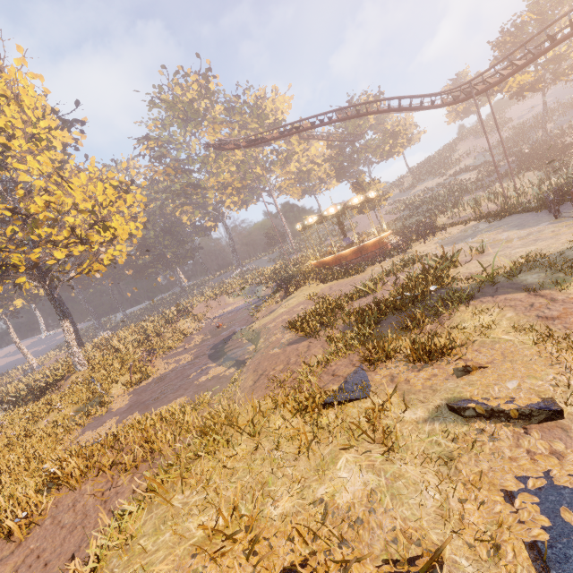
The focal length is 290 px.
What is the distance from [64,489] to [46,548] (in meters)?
1.31

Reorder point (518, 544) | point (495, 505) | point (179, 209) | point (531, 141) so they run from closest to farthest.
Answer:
1. point (518, 544)
2. point (495, 505)
3. point (531, 141)
4. point (179, 209)

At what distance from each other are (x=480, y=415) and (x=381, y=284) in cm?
964

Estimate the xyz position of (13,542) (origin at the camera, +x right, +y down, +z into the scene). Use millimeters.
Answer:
(-4828, 4527, 5074)

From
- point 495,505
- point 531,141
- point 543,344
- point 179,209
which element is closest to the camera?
point 495,505

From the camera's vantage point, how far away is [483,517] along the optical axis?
282 cm

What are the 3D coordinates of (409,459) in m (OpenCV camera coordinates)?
(1.58, 2.22, 3.68)

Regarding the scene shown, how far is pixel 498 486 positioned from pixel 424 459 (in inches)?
28.2

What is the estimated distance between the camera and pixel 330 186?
2685 inches

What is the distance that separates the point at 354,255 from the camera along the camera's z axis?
23906 mm

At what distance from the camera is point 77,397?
1408 cm

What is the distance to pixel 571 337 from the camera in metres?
4.70

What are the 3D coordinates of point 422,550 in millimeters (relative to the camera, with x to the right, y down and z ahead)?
(1299, 2525, 2744)

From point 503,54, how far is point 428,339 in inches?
1865

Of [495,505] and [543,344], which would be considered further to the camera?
[543,344]

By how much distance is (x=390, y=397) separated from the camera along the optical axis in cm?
446

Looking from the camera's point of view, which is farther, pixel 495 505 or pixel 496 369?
pixel 496 369

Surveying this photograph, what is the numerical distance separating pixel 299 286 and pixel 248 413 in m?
15.7

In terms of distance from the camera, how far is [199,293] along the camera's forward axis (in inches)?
2211

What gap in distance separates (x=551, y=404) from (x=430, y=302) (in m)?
5.18

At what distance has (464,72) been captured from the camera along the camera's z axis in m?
54.4

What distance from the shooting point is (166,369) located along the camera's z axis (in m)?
16.2

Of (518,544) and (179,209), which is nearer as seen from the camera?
(518,544)
